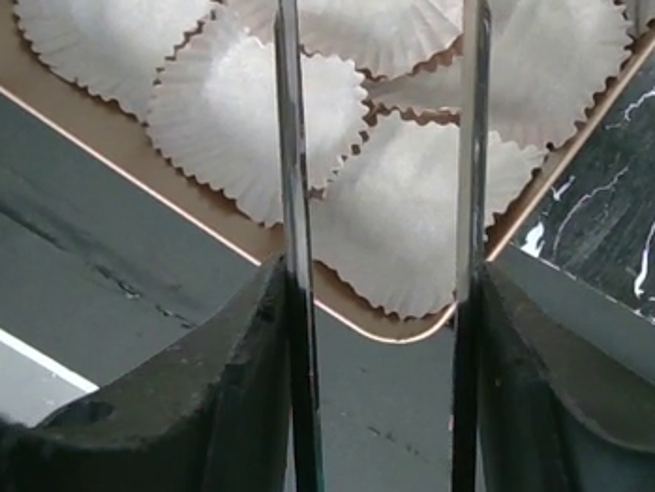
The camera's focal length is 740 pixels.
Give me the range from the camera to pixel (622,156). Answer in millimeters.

245 mm

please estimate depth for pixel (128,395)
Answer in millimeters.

86 mm

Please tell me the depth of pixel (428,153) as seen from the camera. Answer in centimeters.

23.8 cm

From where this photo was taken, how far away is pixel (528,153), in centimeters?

22.8 cm

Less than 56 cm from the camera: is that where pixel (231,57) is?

yes

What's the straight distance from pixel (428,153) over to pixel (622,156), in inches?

2.7 in

